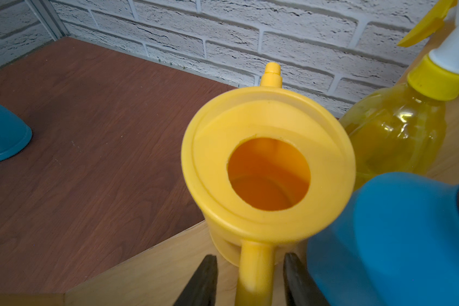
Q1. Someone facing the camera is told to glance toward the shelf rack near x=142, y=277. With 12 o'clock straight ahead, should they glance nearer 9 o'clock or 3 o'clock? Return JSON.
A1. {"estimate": "3 o'clock"}

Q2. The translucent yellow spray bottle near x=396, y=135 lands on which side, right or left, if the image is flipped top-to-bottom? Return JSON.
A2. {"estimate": "right"}

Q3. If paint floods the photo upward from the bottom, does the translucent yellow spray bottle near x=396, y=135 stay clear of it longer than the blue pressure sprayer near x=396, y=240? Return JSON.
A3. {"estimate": "yes"}

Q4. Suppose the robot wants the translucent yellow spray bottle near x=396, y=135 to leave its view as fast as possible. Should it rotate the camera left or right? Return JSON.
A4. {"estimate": "left"}

